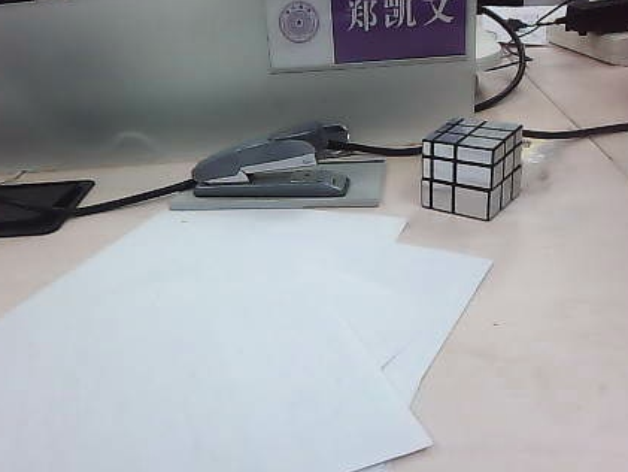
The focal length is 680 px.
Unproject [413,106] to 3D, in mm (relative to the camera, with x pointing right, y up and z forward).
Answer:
(95, 122, 645)

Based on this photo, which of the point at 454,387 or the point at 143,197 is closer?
the point at 454,387

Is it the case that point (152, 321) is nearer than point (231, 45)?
Yes

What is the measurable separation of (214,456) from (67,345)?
14.2cm

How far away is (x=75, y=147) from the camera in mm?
685

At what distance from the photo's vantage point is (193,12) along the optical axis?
24.20 inches

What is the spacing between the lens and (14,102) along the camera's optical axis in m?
0.667

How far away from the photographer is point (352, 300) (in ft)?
1.404

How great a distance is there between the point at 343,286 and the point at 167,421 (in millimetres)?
150

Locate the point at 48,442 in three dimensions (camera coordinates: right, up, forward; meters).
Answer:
(-0.133, -0.103, 0.338)

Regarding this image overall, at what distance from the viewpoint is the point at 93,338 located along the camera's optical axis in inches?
16.38

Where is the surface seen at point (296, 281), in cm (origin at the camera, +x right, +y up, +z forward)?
(-1.2, -3.1, 45.4)

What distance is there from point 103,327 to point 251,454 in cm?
15.4

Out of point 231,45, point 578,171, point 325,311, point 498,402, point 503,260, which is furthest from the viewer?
point 231,45

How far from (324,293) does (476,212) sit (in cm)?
14.6

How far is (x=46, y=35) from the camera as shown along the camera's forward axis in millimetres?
634

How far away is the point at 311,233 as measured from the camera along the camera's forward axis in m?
0.515

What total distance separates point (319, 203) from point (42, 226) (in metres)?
0.232

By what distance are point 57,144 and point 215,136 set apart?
164mm

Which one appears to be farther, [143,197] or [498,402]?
[143,197]

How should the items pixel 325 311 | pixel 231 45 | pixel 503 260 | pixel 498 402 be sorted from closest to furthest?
pixel 498 402 < pixel 325 311 < pixel 503 260 < pixel 231 45

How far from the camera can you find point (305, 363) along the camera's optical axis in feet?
1.232

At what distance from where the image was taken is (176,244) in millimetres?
519
